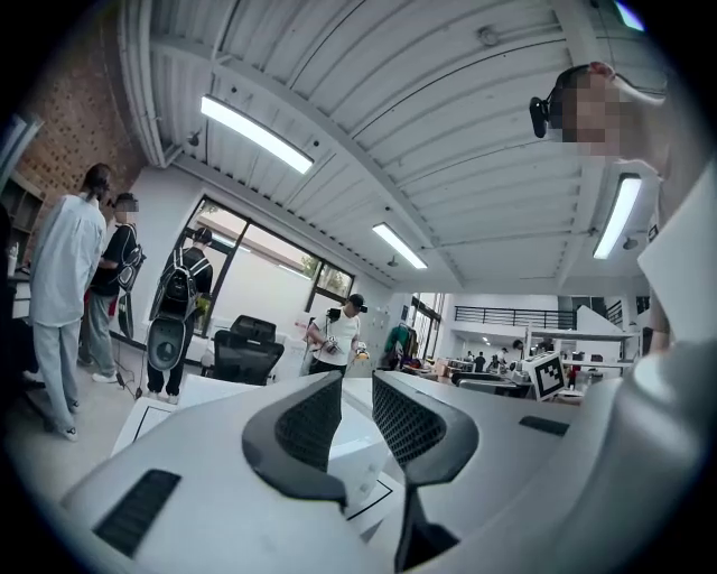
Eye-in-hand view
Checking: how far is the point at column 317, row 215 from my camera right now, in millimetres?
2785 mm
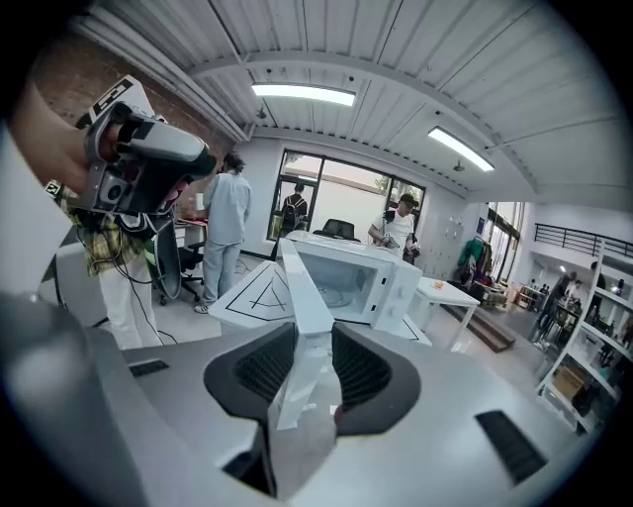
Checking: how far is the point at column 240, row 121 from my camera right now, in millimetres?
2493 mm
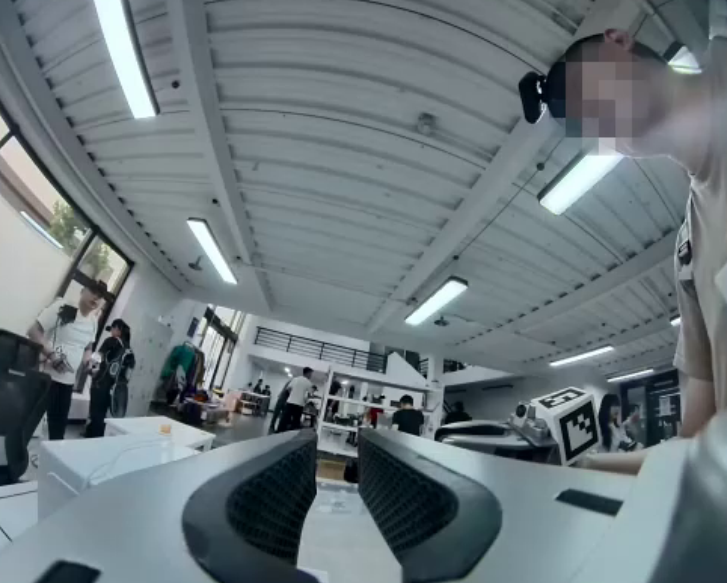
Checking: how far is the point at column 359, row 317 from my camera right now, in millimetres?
4348 mm
